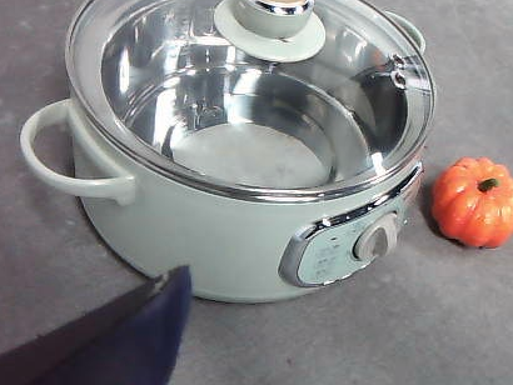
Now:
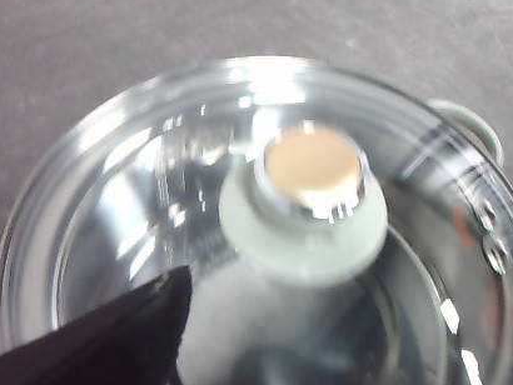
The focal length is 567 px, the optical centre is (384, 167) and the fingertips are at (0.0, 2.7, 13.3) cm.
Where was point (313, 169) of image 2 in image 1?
out of view
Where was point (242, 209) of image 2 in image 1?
[229, 18]
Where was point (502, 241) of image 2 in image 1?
[406, 75]
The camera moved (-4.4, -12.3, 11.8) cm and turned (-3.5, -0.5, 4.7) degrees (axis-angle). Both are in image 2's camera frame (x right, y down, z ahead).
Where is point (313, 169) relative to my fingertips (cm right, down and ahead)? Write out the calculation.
Match in image 1: out of view, so can't triangulate
Estimated depth ~ 22.5 cm
Right of the camera = (x - centre x) * depth / focal length = (313 - 384) * 22.5 / 567 = -2.8 cm
Down from the camera = (y - centre y) * depth / focal length = (169 - 167) * 22.5 / 567 = 0.1 cm
From the fingertips = (right, down, depth) - fingertips = (-2.8, 0.1, 22.5) - (0.0, 2.7, 13.3) = (-2.8, -2.6, 9.2) cm
Would the fingertips close on that exact spot? no
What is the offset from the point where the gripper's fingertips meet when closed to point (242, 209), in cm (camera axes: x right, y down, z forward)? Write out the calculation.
Match in image 1: (229, 18)
Lens distortion: small
With the camera's turn undone = (229, 18) rotated by (3.5, 0.5, -4.7) degrees = (218, -6)
Parallax in y = -6 - 209 = -215 px
Pixels from centre = -6 - 167 = -173 px
Depth = (focal length * move down - pixels from centre * move ahead) / parallax = (567 * (-12.3) - (-173) * 11.8) / (-215) = (-6974.1 - (-2041.4)) / (-215) = -4932.7 / (-215) = 22.9 cm
Right of the camera = (x - centre x) * depth / focal length = (242 - 384) * 22.9 / 567 = -5.7 cm
Down from the camera = (y - centre y) * depth / focal length = (209 - 167) * 22.9 / 567 = 1.7 cm
From the fingertips = (right, down, depth) - fingertips = (-5.7, 1.7, 22.9) - (0.0, 2.7, 13.3) = (-5.7, -1.0, 9.6) cm
Would the fingertips close on that exact spot? no
